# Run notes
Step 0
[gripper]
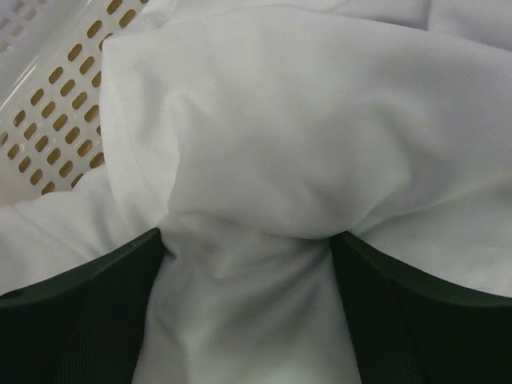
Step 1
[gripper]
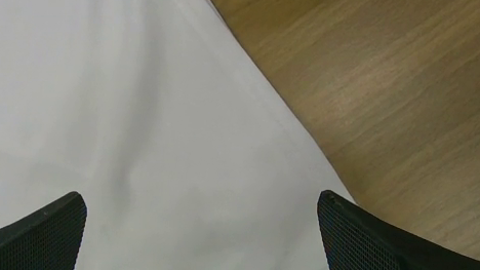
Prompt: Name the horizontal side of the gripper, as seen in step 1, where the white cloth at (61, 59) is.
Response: left

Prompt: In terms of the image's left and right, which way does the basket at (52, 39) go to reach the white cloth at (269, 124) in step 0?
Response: right

